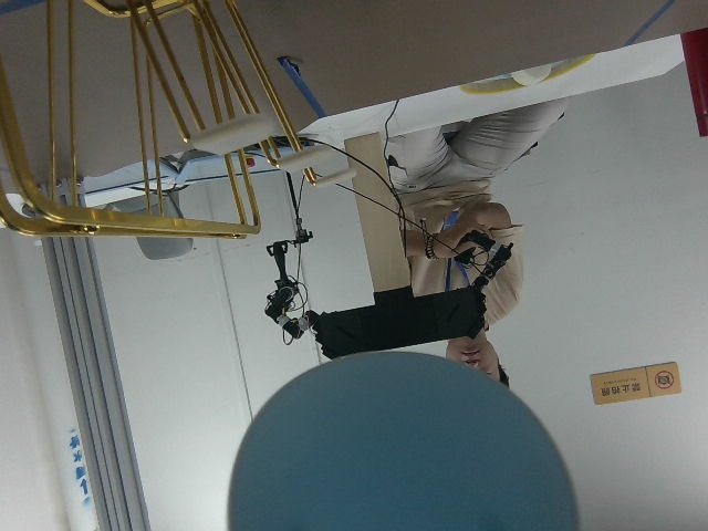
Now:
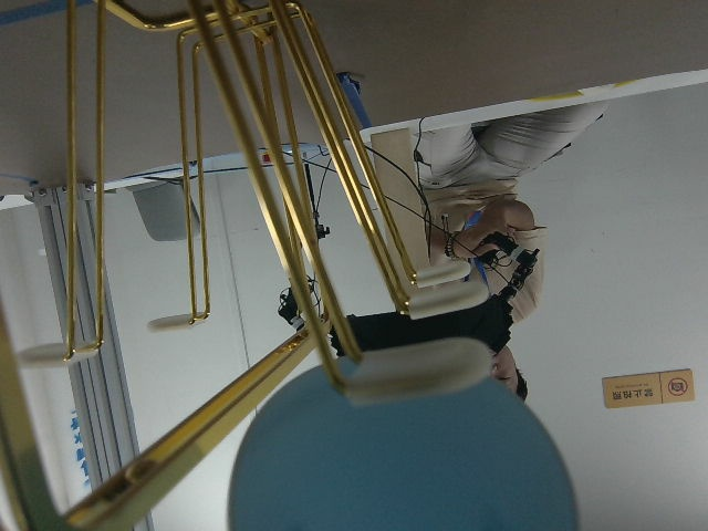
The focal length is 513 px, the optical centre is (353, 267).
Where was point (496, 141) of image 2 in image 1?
[467, 144]
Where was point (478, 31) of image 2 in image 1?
[387, 14]
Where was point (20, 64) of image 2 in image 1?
[15, 49]
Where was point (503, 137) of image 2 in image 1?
[474, 141]
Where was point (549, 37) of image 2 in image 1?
[451, 19]
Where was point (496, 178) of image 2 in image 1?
[469, 180]
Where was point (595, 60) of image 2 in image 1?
[504, 42]
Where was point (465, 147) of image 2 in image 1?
[437, 150]
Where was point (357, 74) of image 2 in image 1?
[296, 58]
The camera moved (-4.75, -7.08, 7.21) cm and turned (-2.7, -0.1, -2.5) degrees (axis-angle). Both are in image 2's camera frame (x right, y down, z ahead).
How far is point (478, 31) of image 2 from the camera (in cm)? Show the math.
Match in image 1: (387, 14)
Lens distortion: small
Corrected for the turn = (387, 14) rotated by (2.7, 0.1, 2.5) degrees = (401, -15)
Parallax in x = 401 - 478 = -77 px
Pixels from centre = 401 - 353 = 48 px
Depth = (focal length * move right - pixels from centre * move ahead) / parallax = (513 * (-4.75) - 48 * 7.21) / (-77) = (-2436.75 - 346.08) / (-77) = -2782.83 / (-77) = 36.1 cm
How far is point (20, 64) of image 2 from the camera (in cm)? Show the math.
Match in image 1: (15, 49)
Lens distortion: small
Corrected for the turn = (15, 49) rotated by (2.7, 0.1, 2.5) degrees = (19, 5)
Parallax in y = 5 - 64 = -59 px
Pixels from centre = 5 - 267 = -262 px
Depth = (focal length * move down - pixels from centre * move ahead) / parallax = (513 * (-7.08) - (-262) * 7.21) / (-59) = (-3632.04 - (-1889.02)) / (-59) = -1743.02 / (-59) = 29.5 cm
